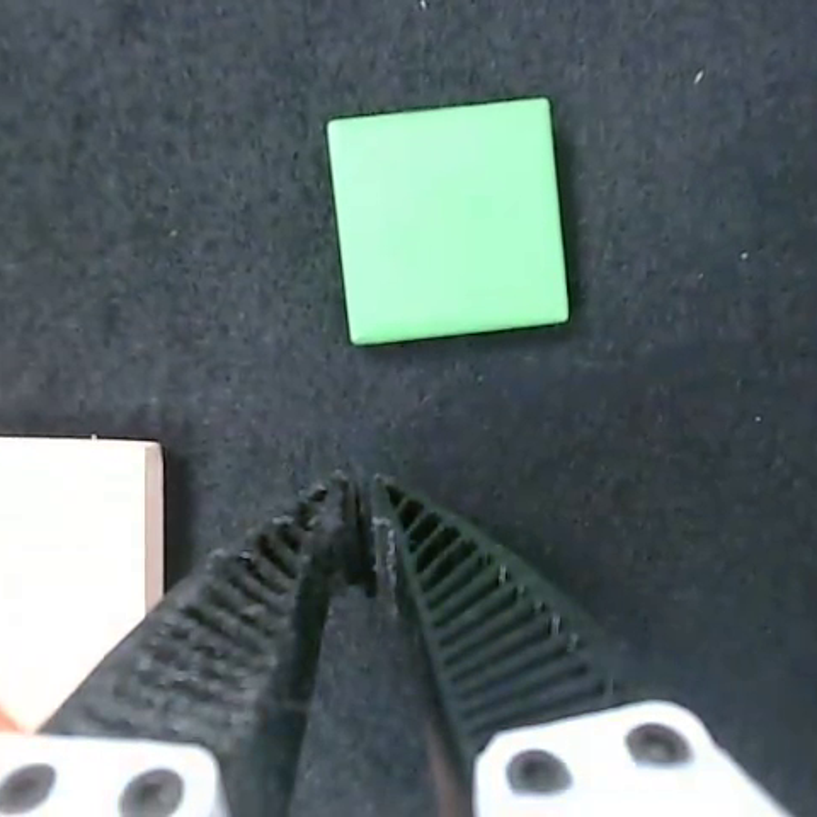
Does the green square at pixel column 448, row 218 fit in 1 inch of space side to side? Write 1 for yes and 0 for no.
0
